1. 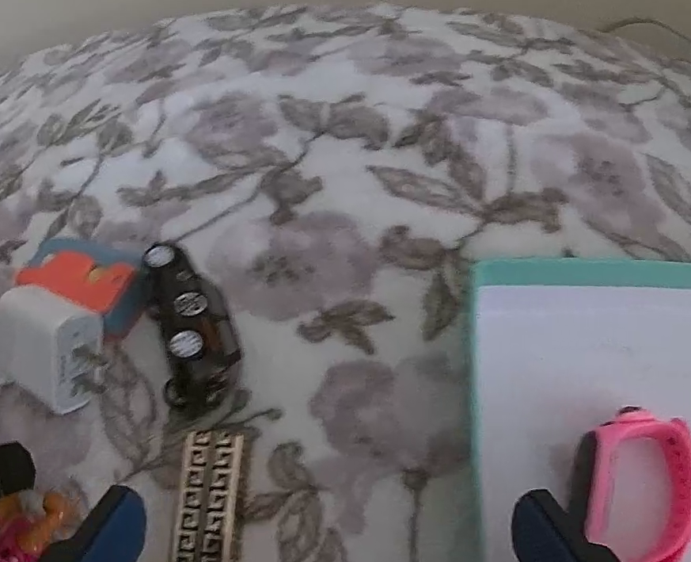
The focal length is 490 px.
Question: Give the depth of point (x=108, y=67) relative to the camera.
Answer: approximately 37.0 centimetres

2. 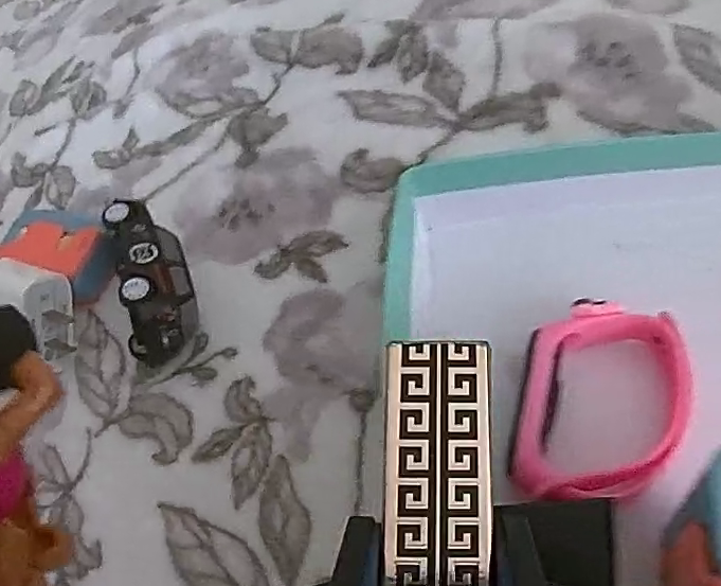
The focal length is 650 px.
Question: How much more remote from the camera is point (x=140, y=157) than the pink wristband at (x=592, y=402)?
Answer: approximately 13.3 centimetres

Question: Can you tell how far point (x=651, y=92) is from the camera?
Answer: approximately 24.6 centimetres

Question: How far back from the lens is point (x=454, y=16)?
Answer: approximately 30.5 centimetres

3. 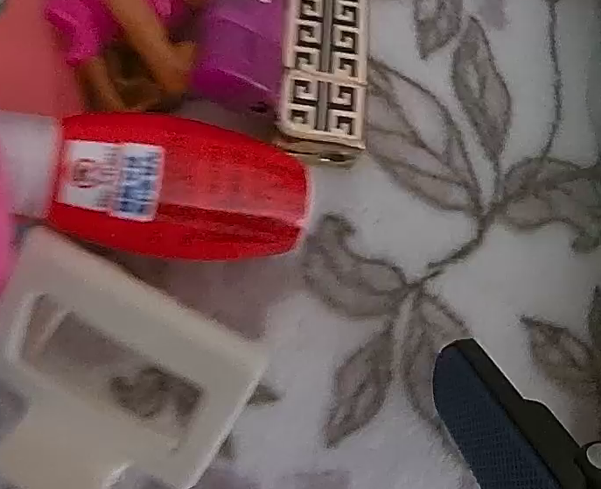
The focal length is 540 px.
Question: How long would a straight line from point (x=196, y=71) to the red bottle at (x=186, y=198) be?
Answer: approximately 2.6 centimetres

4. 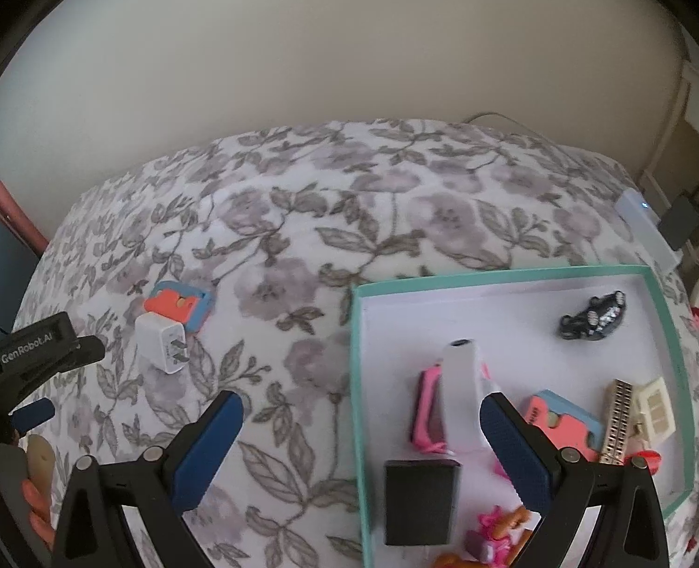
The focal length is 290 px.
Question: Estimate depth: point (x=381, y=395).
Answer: approximately 17.7 centimetres

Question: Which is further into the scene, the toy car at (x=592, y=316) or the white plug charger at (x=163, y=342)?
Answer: the white plug charger

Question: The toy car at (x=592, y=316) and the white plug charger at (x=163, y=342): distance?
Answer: approximately 31.9 centimetres

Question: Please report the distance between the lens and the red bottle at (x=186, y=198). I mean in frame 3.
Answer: approximately 9.9 centimetres

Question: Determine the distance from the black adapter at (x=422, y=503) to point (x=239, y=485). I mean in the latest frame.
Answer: approximately 12.7 centimetres

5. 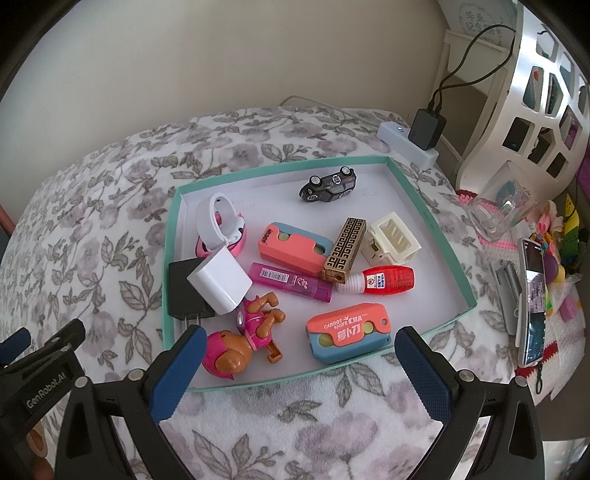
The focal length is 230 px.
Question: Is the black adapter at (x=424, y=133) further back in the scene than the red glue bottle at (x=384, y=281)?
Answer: yes

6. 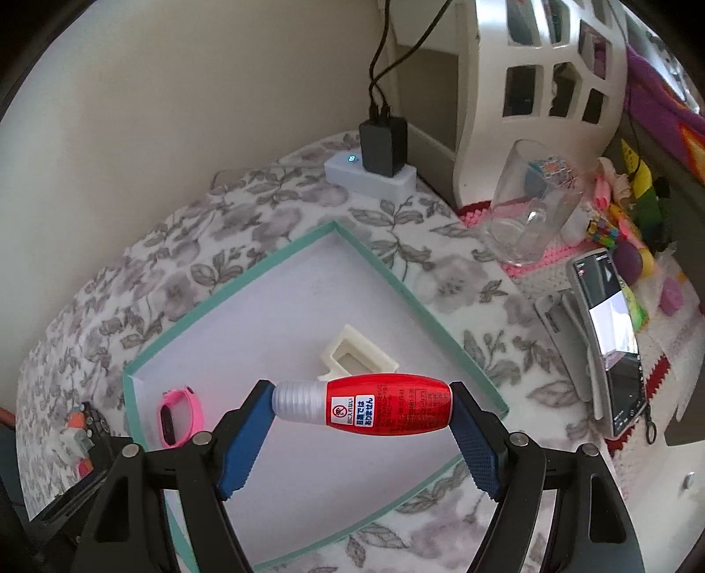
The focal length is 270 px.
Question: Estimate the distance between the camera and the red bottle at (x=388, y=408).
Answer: approximately 9.9 centimetres

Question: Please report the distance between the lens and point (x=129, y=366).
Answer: approximately 21.4 centimetres

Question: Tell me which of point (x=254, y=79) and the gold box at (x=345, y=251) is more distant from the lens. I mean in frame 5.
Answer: point (x=254, y=79)

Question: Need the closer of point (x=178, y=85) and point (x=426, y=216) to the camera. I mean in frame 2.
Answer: point (x=426, y=216)

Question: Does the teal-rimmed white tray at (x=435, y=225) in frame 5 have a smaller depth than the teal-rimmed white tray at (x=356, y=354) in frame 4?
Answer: no

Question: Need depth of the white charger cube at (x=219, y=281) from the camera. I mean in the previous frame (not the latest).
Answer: approximately 16.9 centimetres

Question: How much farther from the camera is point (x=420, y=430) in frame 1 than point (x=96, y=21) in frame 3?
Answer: 6.6 centimetres

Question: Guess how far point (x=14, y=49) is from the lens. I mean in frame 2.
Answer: approximately 46.9 centimetres

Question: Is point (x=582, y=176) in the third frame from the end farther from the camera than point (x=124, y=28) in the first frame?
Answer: no

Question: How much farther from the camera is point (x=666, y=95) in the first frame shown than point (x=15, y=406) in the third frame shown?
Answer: 16.4 centimetres

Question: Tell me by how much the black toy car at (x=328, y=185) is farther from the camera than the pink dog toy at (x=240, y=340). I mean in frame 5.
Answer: approximately 8.3 centimetres

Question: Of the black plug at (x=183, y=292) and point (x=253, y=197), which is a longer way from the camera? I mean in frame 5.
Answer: point (x=253, y=197)

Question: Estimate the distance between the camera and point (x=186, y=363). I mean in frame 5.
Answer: approximately 8.0 centimetres

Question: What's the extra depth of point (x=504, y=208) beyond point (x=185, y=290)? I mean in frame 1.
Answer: approximately 4.6 centimetres

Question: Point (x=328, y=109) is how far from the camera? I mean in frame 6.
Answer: approximately 39.5 centimetres

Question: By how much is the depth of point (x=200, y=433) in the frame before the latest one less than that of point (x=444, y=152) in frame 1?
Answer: 9.9 centimetres

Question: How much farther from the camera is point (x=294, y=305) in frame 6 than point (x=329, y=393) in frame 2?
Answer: 3.5 centimetres

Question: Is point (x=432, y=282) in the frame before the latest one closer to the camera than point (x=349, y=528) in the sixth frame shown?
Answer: no

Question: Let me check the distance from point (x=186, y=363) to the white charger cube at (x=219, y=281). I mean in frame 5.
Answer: approximately 9.4 centimetres

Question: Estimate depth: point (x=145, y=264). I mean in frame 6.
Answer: approximately 33.3 centimetres

